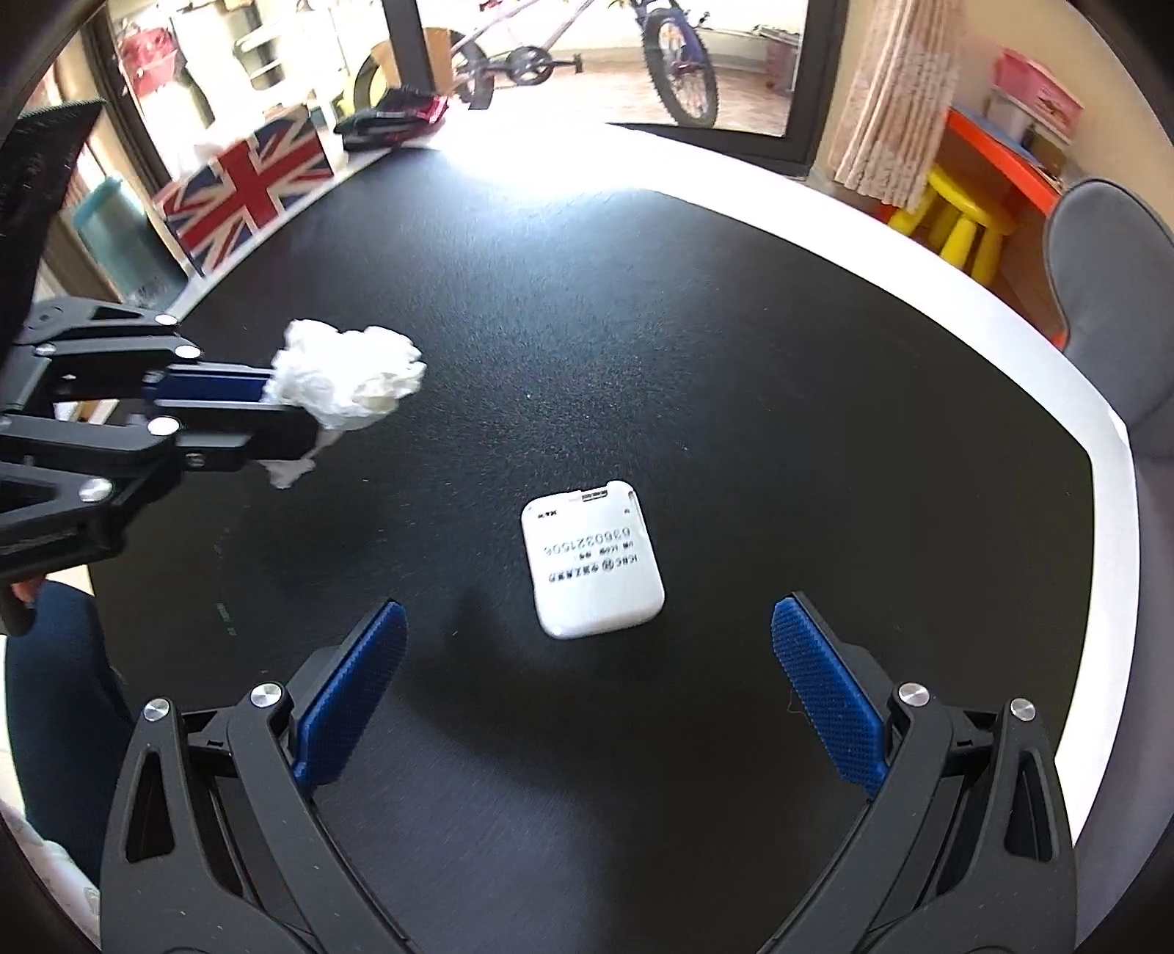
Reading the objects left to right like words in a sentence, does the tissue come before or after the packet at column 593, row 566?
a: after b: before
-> b
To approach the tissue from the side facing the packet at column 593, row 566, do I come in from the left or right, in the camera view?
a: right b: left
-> a
